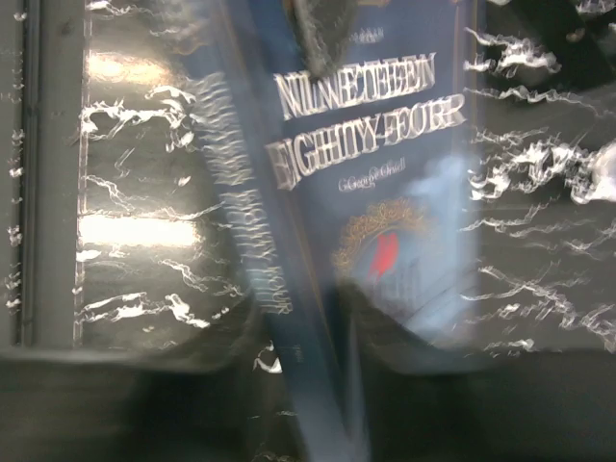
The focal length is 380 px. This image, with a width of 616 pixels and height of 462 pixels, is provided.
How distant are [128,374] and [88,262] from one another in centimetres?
31.1

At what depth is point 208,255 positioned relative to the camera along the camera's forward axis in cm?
32.2

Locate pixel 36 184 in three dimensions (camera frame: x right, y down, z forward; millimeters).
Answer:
(-215, -40, 291)

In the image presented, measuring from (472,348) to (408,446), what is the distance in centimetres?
38.9

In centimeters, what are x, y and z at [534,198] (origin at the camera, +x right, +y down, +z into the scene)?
(23.9, -3.9, 40.2)

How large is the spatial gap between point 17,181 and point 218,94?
265 mm

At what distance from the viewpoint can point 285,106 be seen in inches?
4.64

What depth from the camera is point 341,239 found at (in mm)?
140

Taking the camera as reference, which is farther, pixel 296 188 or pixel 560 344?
pixel 560 344

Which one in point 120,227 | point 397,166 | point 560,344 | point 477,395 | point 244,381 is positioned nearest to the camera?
point 477,395

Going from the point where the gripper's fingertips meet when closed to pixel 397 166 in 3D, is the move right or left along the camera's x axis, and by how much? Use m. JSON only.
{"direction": "right", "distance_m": 0.039}

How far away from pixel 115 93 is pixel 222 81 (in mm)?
240

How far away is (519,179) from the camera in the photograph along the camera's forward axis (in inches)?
15.53

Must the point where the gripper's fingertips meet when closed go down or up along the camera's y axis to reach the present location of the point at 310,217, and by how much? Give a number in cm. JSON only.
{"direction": "up", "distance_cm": 2.5}

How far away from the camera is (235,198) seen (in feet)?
0.37

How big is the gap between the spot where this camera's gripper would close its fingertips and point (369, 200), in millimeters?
41

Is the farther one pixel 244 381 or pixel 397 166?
pixel 397 166

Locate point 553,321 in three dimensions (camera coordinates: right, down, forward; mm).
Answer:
(274, 98, 422)

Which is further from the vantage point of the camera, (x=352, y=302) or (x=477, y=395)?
(x=352, y=302)

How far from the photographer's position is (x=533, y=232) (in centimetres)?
40.5

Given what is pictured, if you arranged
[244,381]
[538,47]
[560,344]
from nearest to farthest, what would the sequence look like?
[244,381] < [538,47] < [560,344]

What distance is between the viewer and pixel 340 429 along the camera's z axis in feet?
0.41

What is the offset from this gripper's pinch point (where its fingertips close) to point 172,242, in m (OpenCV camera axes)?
(-0.114, -0.014, 0.165)

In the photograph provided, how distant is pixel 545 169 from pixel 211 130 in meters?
0.41

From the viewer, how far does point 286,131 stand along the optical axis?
0.391 feet

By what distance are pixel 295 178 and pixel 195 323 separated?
0.24m

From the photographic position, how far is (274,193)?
11.3 centimetres
